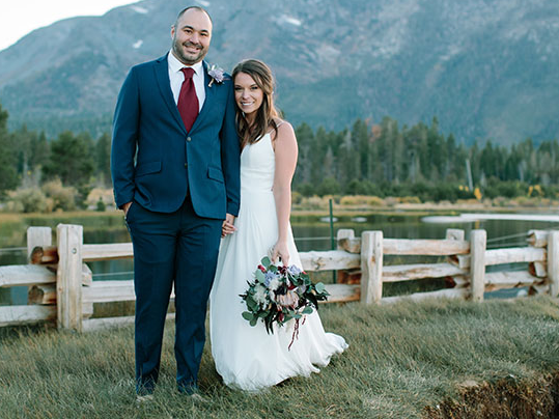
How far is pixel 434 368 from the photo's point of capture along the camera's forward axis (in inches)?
162

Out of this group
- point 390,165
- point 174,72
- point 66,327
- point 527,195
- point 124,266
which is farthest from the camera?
point 390,165

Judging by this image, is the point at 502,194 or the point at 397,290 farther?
the point at 502,194

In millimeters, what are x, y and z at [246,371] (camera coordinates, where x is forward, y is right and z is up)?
(3462, -206, -996)

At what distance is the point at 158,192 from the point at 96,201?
37.0 metres

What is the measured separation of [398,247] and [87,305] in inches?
155

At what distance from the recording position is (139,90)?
3.14 metres

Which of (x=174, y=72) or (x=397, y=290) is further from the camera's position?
(x=397, y=290)

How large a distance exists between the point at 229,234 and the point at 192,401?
1045 millimetres

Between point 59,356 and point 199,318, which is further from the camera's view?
point 59,356

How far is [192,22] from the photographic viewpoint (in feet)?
10.2

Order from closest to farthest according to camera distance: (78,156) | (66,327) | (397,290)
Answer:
(66,327), (397,290), (78,156)

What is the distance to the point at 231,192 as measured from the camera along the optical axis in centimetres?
340

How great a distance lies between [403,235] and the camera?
24.0 metres

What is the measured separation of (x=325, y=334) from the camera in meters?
4.23

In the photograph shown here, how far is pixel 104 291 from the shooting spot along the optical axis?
589 centimetres

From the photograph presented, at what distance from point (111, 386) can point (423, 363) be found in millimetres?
2210

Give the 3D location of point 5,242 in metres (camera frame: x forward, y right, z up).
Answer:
(19.43, -9.82, -1.18)

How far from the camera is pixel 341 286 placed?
7.19 metres

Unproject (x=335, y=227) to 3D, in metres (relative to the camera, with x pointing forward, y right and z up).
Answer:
(26.46, 2.56, -0.84)

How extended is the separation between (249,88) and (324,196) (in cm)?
5003

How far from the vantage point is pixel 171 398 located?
124 inches

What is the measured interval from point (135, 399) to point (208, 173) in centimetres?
135
